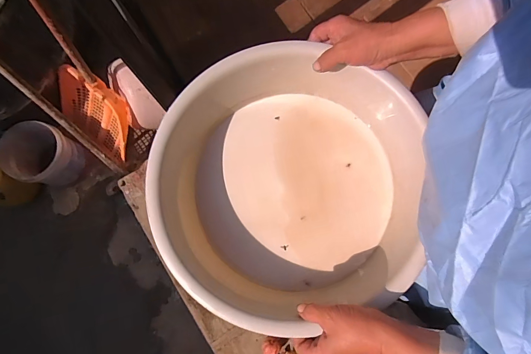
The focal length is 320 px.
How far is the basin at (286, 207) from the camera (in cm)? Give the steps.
Endpoints: (286, 41), (286, 338)
Physical span ~ 40.8 cm
Span in the image = 338 - 41 = 297 px
Depth = focal length * physical span / span in the image = 320 * 40.8 / 297 = 44.0 cm
